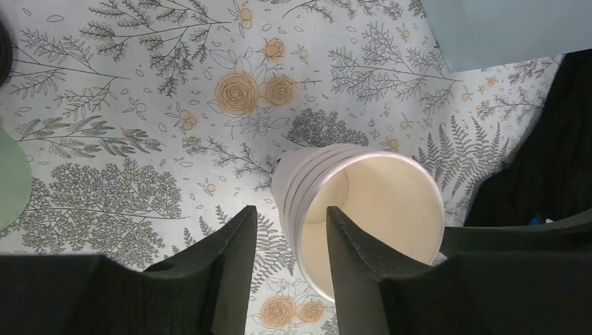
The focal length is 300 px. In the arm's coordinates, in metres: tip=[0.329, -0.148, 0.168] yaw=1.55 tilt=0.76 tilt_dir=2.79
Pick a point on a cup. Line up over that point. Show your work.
Cup: pixel (391, 218)
Where the gripper would land: (247, 165)
Gap right in the picture: about 0.079 m
Gap up in the picture: about -0.022 m
Picture right, in the arm's axes = (cos(yaw), sin(yaw)) = (cos(1.55), sin(1.55)) = (0.021, 1.000)
Picture up, in the arm's axes = (-sin(yaw), cos(yaw)) = (-1.000, 0.021)
Move = gap right * picture right + gap up * picture up = 0.079 * (0.021, 1.000) + (-0.022) * (-1.000, 0.021) = (0.024, 0.079) m
Goal = tip + move = (0.329, -0.148) + (0.024, 0.079) = (0.353, -0.069) m
Distance to move = sqrt(0.024^2 + 0.079^2) = 0.083 m
Lined up before moving (within 0.02 m)? 0.083 >= 0.02, so no
